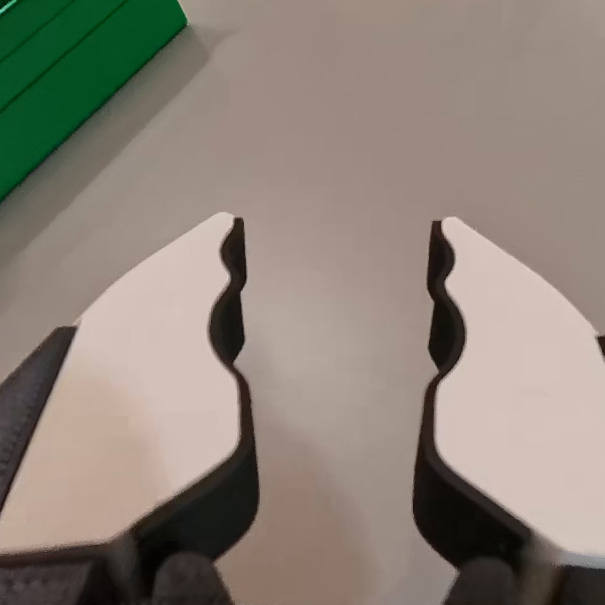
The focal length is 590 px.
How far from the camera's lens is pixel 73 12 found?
0.46m

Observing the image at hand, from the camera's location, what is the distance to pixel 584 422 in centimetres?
7.8

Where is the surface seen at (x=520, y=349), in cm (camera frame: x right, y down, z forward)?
(3.4, 0.7, 9.0)

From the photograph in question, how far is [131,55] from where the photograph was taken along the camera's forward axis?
50.3 centimetres

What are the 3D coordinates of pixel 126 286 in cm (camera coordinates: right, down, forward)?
(-3.0, -0.3, 10.5)

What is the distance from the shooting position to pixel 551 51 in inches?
11.83

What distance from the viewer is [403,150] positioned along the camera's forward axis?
305 mm

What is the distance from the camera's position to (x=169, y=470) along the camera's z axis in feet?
0.24

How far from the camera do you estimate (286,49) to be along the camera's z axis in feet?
1.40

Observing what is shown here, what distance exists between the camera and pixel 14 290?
0.39 m

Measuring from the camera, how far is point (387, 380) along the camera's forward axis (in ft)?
0.76
